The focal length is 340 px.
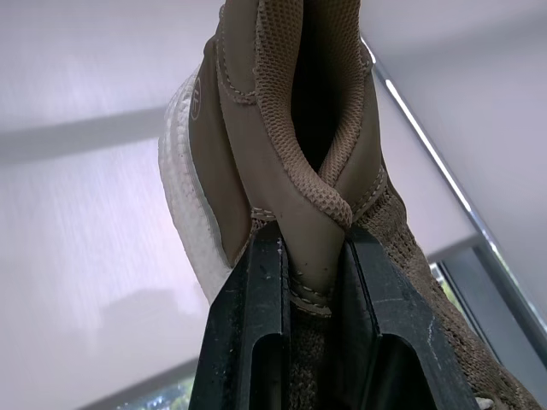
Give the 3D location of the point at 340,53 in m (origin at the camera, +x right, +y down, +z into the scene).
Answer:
(0.015, -0.039, 0.086)

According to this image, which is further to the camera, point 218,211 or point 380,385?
point 218,211

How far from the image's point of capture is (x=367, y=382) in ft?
0.216

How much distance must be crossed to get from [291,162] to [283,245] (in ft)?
0.063

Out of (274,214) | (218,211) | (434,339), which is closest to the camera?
(434,339)

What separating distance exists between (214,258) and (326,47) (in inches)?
3.18

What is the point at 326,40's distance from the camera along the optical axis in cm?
8.5

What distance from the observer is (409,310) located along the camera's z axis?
0.212ft

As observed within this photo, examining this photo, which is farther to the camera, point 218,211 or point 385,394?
point 218,211

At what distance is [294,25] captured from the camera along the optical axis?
75 mm

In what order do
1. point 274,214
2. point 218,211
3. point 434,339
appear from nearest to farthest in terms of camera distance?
point 434,339
point 274,214
point 218,211

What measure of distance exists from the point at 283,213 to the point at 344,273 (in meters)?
0.019

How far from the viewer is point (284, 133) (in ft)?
0.264

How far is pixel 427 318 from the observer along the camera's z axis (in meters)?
0.063

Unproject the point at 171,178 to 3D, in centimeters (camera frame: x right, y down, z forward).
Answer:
(-4.6, -1.1, 14.4)

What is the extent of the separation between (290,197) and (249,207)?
0.080 ft

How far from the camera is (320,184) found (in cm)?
7.7

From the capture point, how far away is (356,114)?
88 mm

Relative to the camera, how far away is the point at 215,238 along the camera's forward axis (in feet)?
0.409

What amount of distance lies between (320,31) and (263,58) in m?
0.018

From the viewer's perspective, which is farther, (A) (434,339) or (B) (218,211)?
(B) (218,211)

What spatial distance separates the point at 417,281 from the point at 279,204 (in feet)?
0.160

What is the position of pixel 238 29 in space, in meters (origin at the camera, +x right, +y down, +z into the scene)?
(-0.010, -0.041, 0.078)
